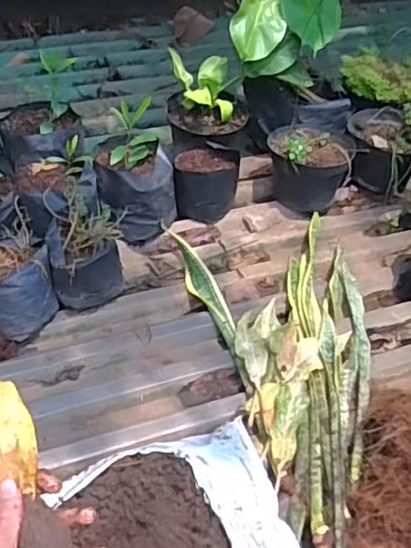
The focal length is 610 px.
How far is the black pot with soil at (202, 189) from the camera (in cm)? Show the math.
Edges: (206, 146), (206, 224)
True size ≈ 15.5 cm
Size in the image = 224 - 146 = 78 px
Depth = focal length · true size / size in the image = 610 · 15.5 / 78 = 121.2 cm
